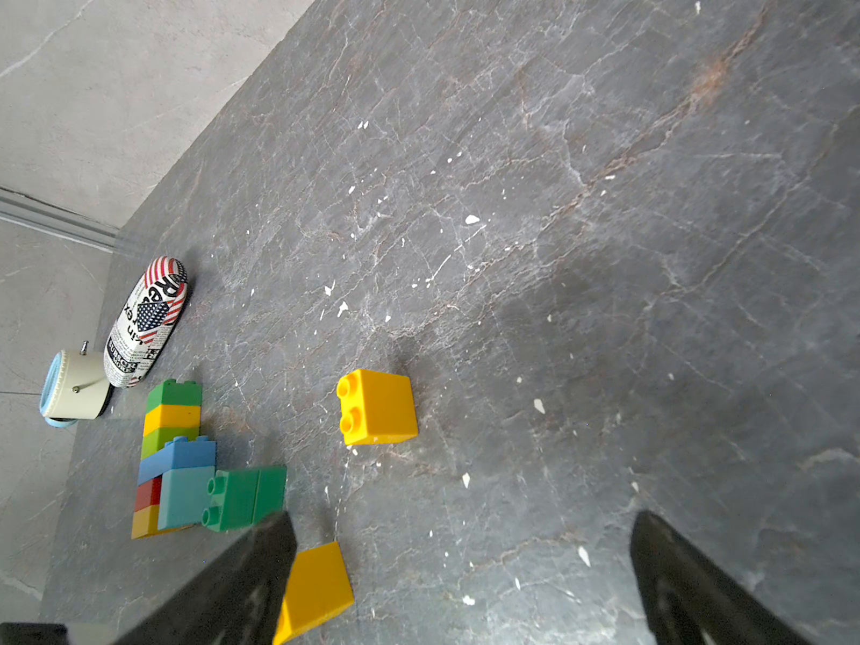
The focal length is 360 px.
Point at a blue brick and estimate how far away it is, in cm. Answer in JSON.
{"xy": [183, 453], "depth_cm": 28.8}
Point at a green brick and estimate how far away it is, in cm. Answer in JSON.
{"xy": [172, 393], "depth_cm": 32.3}
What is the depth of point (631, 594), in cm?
13.3
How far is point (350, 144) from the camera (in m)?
0.295
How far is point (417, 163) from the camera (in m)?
0.247
